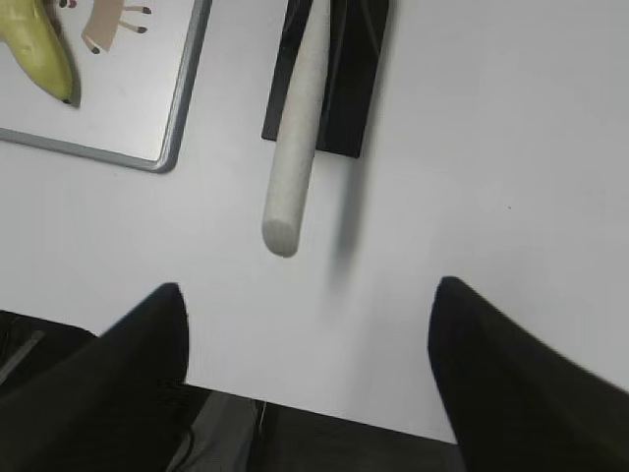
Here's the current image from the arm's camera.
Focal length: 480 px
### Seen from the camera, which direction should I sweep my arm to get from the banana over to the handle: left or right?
Right

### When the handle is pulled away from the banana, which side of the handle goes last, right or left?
Left

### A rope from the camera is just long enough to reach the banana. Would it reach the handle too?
Yes

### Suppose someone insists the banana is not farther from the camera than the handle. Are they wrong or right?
Wrong

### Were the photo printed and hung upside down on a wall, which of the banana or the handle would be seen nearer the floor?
The banana

